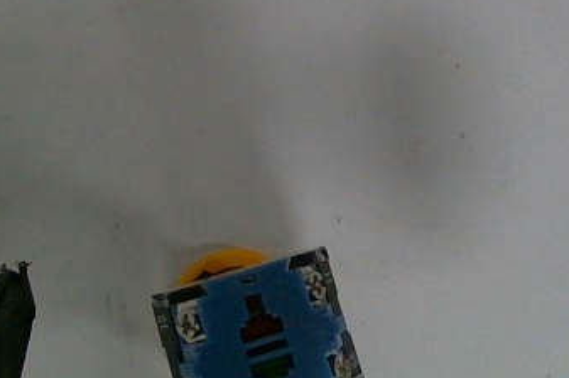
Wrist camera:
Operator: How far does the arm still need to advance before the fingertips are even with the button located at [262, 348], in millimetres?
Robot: 8 millimetres
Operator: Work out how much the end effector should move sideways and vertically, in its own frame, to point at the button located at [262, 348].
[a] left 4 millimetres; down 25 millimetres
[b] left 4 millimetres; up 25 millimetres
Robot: [a]
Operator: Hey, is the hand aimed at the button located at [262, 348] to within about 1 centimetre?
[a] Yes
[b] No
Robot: [b]
